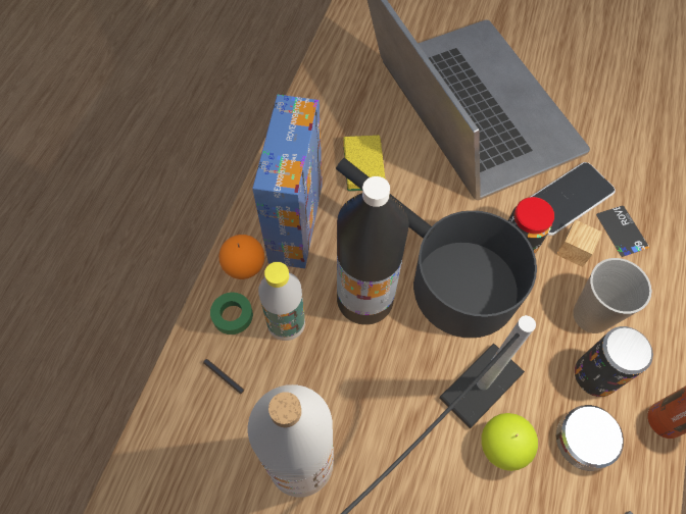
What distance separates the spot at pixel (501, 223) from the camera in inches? Depth: 37.6 in.
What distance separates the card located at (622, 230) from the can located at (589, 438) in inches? I get 14.4 in.
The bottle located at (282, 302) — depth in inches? Around 33.2 in.
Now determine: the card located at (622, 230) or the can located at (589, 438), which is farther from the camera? That would be the card.
